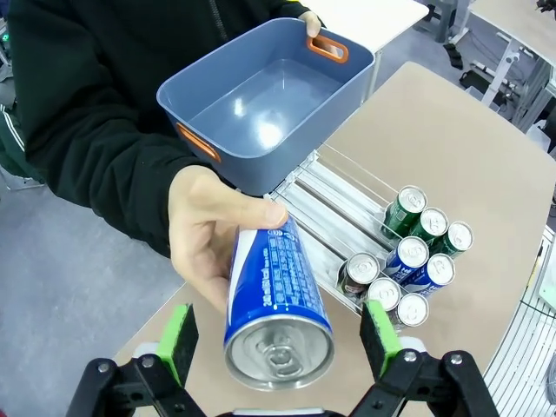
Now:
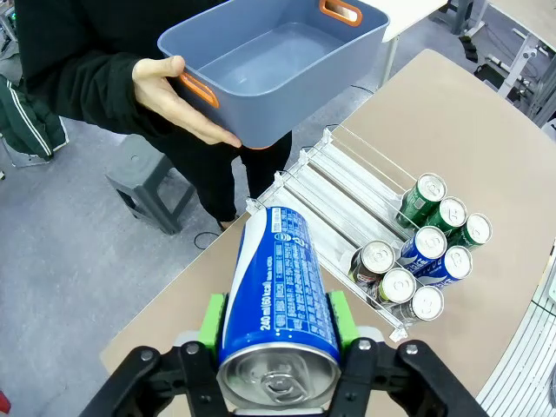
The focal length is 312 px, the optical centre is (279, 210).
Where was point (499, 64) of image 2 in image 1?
[484, 70]
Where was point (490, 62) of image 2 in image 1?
[475, 68]
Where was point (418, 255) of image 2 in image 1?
[401, 265]
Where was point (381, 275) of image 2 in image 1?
[367, 286]
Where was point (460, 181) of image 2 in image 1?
[444, 190]
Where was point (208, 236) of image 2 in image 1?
hidden
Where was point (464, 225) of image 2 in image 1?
[445, 233]
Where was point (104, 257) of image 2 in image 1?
[101, 278]
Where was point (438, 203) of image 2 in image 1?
[419, 214]
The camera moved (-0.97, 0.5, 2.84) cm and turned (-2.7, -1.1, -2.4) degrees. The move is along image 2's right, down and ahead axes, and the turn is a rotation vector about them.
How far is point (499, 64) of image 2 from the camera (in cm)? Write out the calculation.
Same point in image 1: (484, 70)
Lens distortion: too large to triangulate
Depth by eye ≈ 198.9 cm
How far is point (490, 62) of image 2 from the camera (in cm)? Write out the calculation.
Same point in image 1: (475, 68)
Lens distortion: too large to triangulate
Depth by eye ≈ 201.6 cm
